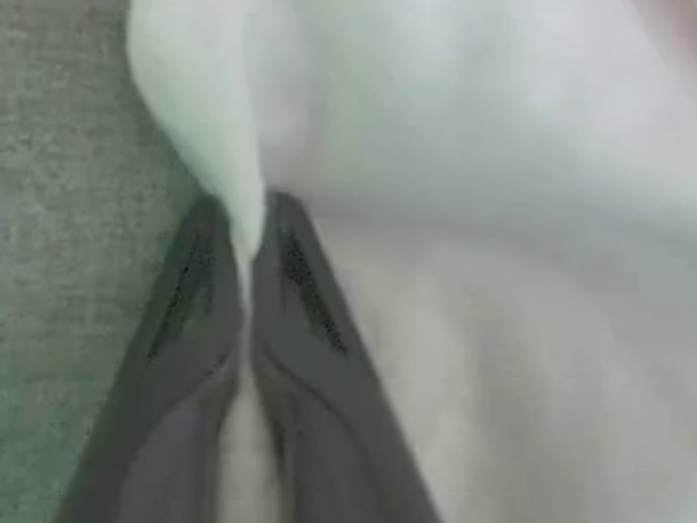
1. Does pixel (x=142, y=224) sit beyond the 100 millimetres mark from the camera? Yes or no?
no
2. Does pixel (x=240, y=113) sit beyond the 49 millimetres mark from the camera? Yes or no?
yes
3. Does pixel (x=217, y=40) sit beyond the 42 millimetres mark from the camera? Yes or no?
yes
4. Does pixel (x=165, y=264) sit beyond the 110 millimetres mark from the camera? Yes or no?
no
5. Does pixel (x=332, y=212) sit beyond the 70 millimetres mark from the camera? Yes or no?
yes
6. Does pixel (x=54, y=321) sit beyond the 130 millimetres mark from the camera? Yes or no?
no
